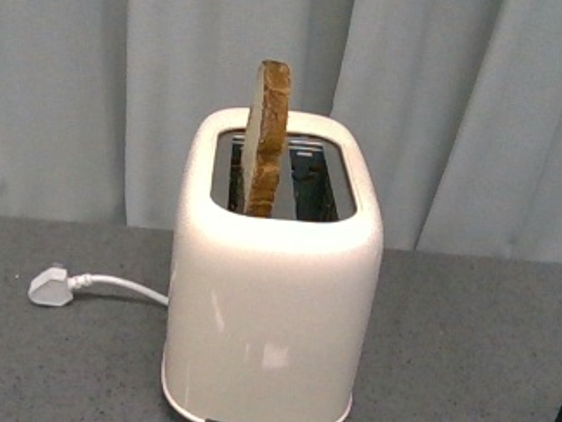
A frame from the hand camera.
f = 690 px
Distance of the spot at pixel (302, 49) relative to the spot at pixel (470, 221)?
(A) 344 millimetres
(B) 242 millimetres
B
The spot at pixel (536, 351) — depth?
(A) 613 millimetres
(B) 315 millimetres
A
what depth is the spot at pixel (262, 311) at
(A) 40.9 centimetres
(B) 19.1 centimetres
A
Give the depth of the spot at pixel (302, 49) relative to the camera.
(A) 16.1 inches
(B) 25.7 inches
B
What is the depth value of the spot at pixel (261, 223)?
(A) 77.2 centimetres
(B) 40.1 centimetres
B
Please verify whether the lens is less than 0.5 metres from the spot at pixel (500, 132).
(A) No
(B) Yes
A
